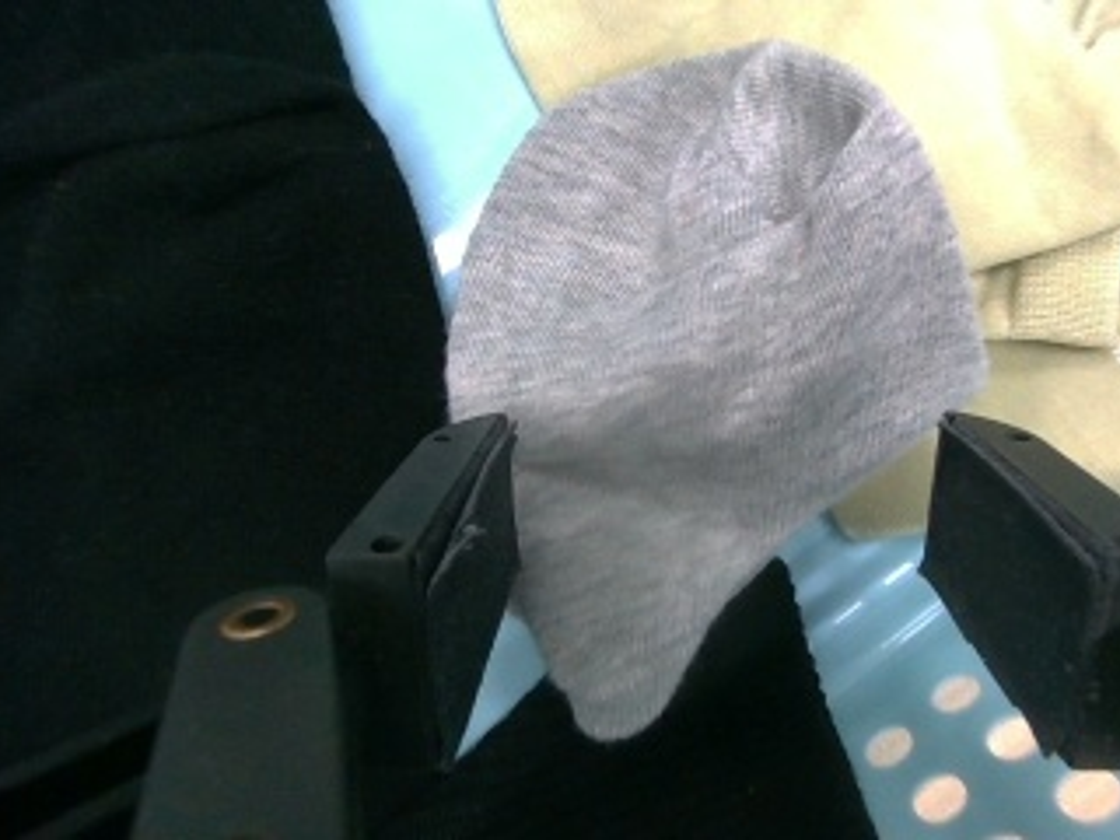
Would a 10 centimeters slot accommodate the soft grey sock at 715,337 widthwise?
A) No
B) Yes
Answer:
B
